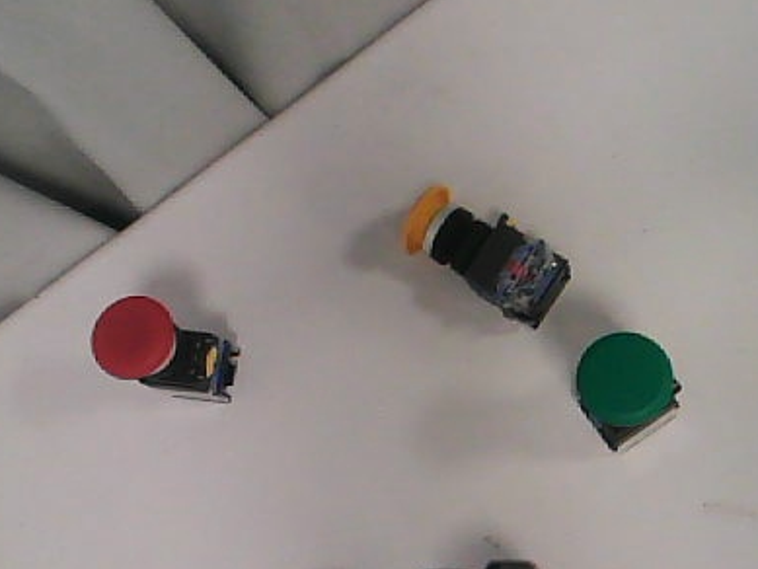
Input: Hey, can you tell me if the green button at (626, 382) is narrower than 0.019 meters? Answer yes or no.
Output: No.
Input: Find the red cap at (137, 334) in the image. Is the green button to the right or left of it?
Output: Right.
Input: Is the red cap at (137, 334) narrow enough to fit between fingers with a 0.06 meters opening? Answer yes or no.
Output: Yes.
